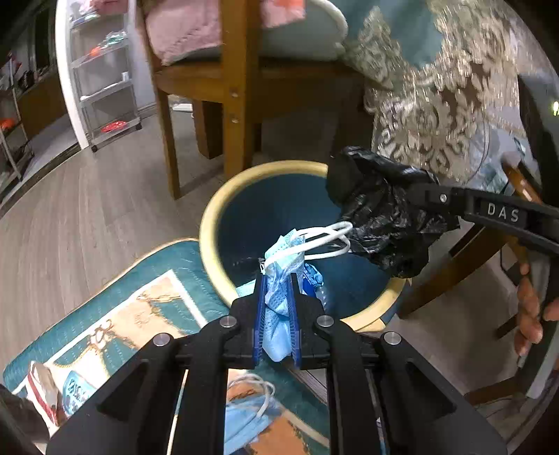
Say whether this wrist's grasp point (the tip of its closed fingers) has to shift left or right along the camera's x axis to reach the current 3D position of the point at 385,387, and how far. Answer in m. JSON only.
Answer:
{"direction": "right", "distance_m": 0.036}

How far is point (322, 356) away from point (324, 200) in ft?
1.050

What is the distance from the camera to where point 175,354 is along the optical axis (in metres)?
0.063

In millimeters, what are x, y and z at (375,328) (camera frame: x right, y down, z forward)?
(99, 99, 183)

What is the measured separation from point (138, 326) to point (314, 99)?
16.32 inches

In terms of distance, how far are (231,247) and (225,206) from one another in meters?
0.070

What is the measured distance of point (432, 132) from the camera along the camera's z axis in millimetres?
196

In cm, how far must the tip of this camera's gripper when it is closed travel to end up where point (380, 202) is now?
11.8

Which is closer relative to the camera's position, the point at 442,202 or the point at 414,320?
the point at 442,202

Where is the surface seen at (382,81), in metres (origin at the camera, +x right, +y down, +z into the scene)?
(0.174, -0.244, 0.263)

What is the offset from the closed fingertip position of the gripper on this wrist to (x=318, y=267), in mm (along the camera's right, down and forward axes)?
(94, 52, 347)

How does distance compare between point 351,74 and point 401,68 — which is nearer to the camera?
point 401,68

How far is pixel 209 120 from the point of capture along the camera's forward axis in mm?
657

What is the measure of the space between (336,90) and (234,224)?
0.990 feet

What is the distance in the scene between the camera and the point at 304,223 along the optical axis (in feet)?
1.359

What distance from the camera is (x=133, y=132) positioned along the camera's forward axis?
957mm

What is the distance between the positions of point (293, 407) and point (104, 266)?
0.594 metres

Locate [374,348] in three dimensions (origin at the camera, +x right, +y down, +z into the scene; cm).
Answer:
(3.7, 4.5, 6.7)

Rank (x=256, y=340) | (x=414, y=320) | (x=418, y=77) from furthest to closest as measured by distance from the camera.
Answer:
(x=414, y=320) > (x=418, y=77) > (x=256, y=340)

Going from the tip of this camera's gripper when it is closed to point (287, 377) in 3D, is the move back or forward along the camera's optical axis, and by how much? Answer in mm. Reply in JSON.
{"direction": "forward", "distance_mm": 44}

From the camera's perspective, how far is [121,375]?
0.143 feet

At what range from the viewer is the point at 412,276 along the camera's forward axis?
0.568ft

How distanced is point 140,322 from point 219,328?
18.2 cm

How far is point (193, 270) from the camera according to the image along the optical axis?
0.763 ft

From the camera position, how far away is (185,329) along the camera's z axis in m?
0.189

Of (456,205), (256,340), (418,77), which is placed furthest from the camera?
(418,77)

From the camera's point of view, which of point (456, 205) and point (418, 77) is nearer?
point (456, 205)
